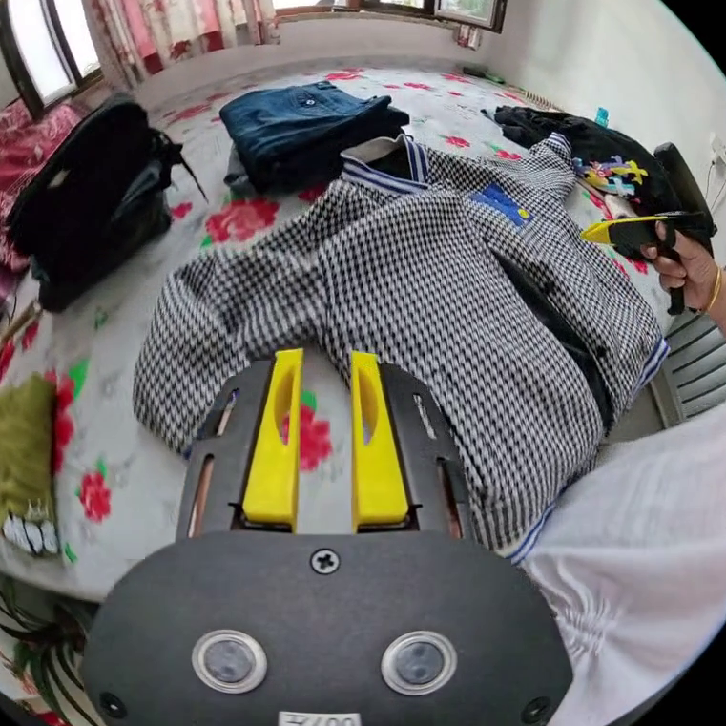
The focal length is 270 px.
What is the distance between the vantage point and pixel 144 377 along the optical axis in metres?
0.23

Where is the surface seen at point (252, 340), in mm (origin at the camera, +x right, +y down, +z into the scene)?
(-111, -23, 255)

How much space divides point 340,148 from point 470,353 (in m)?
0.38

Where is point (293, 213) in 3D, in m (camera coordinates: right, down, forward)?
(-0.103, -0.230, 0.365)

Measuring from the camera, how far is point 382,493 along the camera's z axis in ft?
0.22

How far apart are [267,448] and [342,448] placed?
18.6 centimetres

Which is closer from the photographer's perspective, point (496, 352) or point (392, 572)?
point (392, 572)

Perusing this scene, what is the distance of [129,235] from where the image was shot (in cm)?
30.1

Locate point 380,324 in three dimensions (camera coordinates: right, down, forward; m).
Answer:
(0.017, -0.038, 0.266)

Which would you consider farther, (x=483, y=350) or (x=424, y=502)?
(x=483, y=350)

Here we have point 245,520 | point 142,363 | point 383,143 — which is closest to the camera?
point 245,520

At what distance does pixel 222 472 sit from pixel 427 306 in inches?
9.98

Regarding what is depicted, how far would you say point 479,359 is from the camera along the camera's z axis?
0.25m

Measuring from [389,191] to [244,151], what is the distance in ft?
0.81

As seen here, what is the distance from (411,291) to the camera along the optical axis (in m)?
0.28

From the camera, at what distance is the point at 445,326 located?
268 millimetres

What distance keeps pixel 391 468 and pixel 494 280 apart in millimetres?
297

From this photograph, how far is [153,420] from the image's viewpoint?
0.759ft

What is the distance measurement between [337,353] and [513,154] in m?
0.69

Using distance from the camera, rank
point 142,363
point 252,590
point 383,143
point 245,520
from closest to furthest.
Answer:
point 252,590, point 245,520, point 142,363, point 383,143

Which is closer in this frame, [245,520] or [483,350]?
[245,520]

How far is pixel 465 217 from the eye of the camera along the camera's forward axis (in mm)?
324

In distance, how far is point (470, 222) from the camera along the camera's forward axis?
32.3cm
